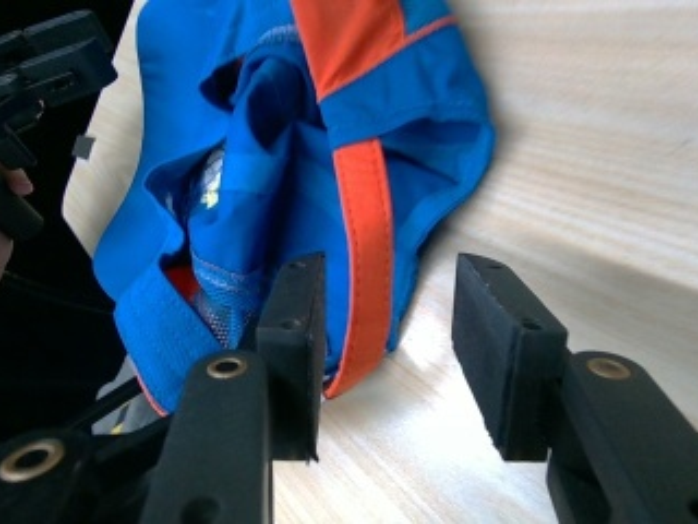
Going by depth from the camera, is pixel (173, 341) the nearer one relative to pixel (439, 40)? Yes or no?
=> no
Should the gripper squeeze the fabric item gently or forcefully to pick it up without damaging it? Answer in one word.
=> Gently
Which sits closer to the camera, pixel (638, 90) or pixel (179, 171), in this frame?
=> pixel (638, 90)
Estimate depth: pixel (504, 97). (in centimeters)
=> 14.3
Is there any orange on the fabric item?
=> Yes, it has orange parts.
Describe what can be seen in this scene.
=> A crumpled blue cap with orange trim lies on a pale wood-grain table. The two black jaws of a gripper reach in from the bottom, with a gap between them. Another black device and part of a hand are visible at the left edge against a dark background.
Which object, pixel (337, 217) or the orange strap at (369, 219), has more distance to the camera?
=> pixel (337, 217)
